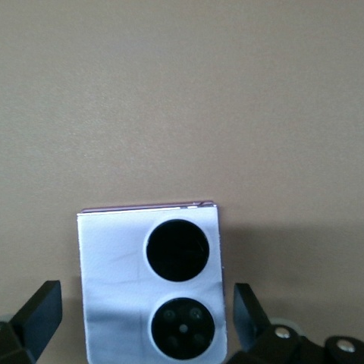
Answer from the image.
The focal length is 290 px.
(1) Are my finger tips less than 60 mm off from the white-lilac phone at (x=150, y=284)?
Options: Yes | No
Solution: Yes
